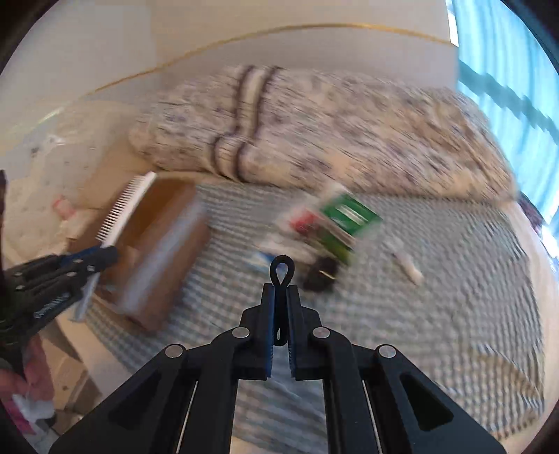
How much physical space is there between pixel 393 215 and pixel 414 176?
127 mm

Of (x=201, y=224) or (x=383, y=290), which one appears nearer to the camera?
(x=383, y=290)

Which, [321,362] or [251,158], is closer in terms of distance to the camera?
[321,362]

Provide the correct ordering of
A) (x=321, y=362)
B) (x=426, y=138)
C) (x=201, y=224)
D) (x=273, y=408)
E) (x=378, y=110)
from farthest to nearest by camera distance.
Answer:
(x=378, y=110) > (x=426, y=138) > (x=201, y=224) > (x=273, y=408) > (x=321, y=362)

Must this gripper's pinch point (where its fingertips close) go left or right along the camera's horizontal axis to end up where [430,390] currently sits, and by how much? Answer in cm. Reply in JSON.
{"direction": "right", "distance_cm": 4.5}

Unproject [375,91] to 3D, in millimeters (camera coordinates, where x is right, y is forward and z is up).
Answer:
(343, 592, 514)

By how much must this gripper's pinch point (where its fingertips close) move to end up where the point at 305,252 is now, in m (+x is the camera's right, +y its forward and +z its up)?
(0.044, 0.246, 0.005)

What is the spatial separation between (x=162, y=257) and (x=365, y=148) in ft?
1.726

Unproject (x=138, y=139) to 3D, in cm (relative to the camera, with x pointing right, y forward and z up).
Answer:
(-62.3, 73.5, 42.2)

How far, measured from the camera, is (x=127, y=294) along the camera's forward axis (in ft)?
0.771

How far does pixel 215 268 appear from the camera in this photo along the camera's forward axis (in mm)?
402

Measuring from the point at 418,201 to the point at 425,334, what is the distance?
1.101 feet

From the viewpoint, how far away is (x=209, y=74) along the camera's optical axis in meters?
0.785

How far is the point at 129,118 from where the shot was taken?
3.293 feet

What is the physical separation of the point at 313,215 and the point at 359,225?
0.096 metres

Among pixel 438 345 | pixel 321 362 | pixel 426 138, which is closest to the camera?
pixel 321 362

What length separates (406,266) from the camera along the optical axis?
0.332 m

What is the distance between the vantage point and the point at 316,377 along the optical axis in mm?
60

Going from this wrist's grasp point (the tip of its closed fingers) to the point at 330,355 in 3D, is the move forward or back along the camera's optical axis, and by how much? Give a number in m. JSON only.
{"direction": "back", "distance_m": 0.068}

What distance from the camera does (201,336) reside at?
29.9 cm

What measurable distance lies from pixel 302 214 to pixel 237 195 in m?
0.246

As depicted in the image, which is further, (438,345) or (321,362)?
(438,345)

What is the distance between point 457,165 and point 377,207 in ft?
0.900

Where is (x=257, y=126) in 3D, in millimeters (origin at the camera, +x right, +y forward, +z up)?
(-82, 727, 400)

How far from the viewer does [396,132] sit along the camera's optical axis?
53.7 cm

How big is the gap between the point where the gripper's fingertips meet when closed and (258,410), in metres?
0.203

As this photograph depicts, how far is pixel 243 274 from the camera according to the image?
0.384m
